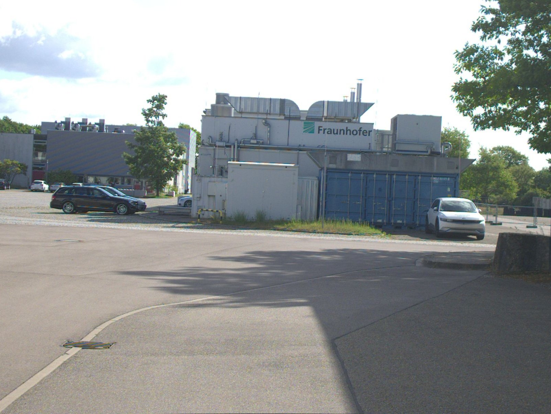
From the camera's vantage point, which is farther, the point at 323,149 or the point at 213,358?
the point at 323,149

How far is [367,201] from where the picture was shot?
5243cm

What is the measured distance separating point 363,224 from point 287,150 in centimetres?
1137

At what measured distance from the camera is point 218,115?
58709mm

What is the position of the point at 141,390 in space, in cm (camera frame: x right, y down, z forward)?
(-105, 143, 927)

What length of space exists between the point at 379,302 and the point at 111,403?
8439 mm

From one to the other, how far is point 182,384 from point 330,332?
3591mm

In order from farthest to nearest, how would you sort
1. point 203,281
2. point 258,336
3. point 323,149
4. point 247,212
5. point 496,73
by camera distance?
point 323,149 > point 247,212 > point 496,73 > point 203,281 > point 258,336

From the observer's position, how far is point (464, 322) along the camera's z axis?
46.5 feet

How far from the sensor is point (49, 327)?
42.9 feet

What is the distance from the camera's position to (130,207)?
60.7 meters

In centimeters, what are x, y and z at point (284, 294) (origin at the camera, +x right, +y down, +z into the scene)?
(14, 132, 1809)

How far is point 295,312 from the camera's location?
15.2m

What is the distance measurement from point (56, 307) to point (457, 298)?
20.0 ft

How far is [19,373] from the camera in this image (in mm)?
9976

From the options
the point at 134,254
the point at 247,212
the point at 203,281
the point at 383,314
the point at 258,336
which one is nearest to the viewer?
the point at 258,336

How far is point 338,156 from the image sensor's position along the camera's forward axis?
172 feet

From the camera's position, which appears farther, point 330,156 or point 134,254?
point 330,156

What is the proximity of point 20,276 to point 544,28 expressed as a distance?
18.4m

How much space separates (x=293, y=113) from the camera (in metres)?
64.8

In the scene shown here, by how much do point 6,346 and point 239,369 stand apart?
259cm

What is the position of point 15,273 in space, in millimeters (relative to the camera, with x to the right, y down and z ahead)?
(-4267, 1076, 19327)

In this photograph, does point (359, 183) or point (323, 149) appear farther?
point (323, 149)
